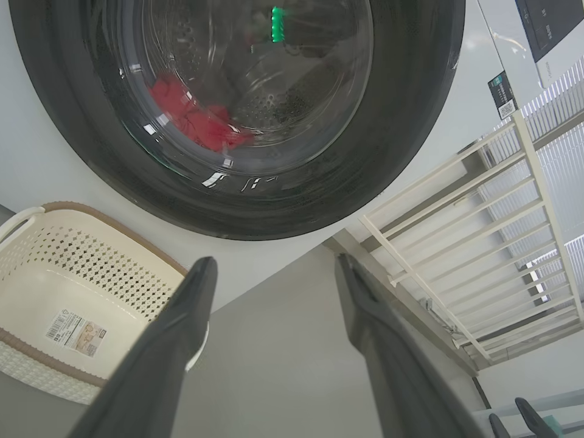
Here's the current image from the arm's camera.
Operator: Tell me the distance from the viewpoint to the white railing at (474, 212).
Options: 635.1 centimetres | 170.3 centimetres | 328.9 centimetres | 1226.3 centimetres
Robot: 170.3 centimetres
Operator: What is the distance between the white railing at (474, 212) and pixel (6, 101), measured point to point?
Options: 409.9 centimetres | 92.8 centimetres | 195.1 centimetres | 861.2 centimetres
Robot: 195.1 centimetres
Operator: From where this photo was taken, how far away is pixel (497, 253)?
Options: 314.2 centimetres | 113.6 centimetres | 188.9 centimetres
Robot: 188.9 centimetres
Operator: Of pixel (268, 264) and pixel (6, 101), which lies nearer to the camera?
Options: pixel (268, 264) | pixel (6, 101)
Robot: pixel (6, 101)
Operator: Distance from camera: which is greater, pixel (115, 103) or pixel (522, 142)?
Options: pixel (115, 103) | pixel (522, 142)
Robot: pixel (522, 142)
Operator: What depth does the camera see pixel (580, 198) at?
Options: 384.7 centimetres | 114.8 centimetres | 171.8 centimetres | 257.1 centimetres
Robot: 171.8 centimetres
